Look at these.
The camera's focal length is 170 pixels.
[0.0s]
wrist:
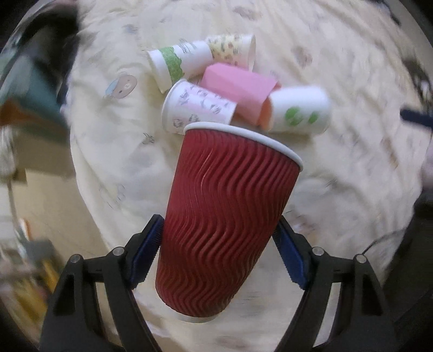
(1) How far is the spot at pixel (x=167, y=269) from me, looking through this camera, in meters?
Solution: Around 0.087 meters.
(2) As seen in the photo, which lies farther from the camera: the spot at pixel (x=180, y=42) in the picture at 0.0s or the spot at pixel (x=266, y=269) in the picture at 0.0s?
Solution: My answer is the spot at pixel (x=180, y=42) in the picture at 0.0s.
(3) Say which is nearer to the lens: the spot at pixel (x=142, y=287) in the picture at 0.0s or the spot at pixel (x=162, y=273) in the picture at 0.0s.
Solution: The spot at pixel (x=162, y=273) in the picture at 0.0s, by the look of it.
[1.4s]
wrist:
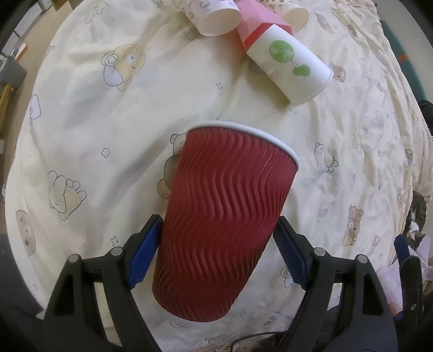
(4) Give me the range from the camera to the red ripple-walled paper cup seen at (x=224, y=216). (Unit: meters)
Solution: I'd say 0.080 meters.
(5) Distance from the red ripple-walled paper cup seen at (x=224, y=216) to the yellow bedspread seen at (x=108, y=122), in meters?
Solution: I'd say 0.138 meters.
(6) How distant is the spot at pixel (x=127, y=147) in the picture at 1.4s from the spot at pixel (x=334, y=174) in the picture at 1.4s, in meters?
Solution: Roughly 0.260 meters in a straight line.
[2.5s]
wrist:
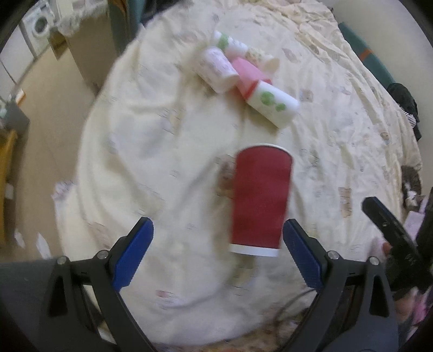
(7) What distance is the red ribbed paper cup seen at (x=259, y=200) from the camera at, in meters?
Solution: Its depth is about 0.182 meters.
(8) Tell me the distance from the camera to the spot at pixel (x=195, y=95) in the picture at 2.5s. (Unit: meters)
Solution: Close to 0.281 meters.
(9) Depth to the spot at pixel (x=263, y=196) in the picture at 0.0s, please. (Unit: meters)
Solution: It's roughly 0.082 meters from the lens.
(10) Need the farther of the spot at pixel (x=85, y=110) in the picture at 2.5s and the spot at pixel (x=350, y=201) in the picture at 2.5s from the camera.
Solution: The spot at pixel (x=85, y=110) in the picture at 2.5s is further.
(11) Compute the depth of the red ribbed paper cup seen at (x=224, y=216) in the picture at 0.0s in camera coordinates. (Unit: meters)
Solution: 0.080 meters.
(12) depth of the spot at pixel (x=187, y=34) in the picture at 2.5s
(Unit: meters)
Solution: Depth: 0.281 meters.
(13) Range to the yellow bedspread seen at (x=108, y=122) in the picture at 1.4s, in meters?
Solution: The camera is 0.129 meters from the yellow bedspread seen at (x=108, y=122) in the picture at 1.4s.
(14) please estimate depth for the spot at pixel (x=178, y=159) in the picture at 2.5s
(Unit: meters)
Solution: Maybe 0.242 meters.
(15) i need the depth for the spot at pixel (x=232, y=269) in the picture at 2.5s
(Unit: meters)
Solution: Around 0.194 meters.
